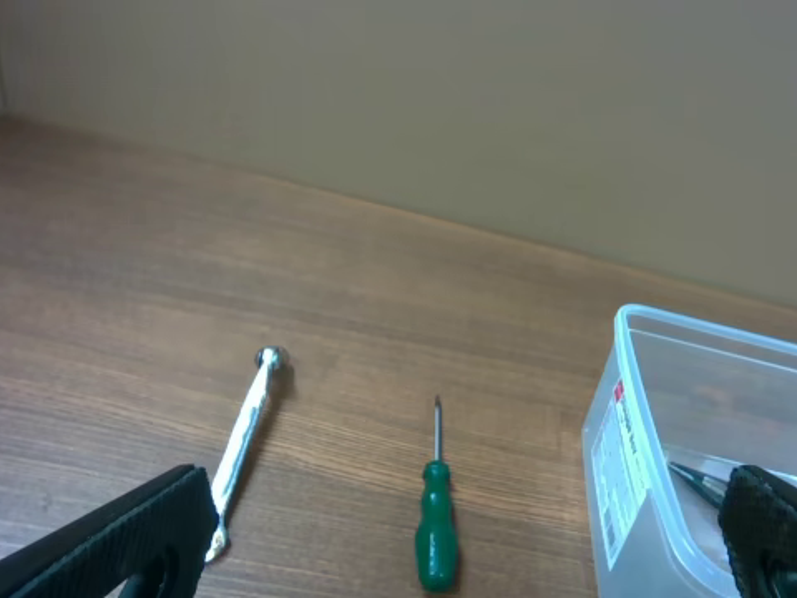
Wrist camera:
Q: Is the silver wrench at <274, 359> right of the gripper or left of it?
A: Left
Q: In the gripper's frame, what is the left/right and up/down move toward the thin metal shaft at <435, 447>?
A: Left by 2.3 centimeters, then down by 15.2 centimeters
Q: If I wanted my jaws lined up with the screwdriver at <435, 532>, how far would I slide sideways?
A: Left by 1.8 centimeters
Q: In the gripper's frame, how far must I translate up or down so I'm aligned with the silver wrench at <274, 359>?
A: Down by 10.9 centimeters
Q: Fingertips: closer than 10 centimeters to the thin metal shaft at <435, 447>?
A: No
